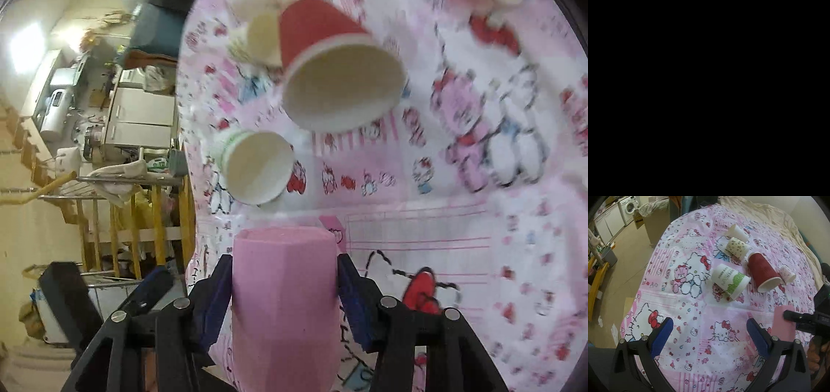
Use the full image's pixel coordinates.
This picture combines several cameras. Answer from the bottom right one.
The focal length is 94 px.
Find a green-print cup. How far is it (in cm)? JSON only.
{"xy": [729, 281], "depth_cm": 20.1}
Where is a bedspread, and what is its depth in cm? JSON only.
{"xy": [693, 316], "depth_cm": 19.6}
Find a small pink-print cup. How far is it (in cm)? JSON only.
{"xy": [787, 274], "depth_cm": 28.6}
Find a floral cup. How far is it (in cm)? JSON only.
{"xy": [737, 247], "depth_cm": 26.2}
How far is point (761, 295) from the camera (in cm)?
26.9
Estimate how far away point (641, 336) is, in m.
0.15
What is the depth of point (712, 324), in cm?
20.7
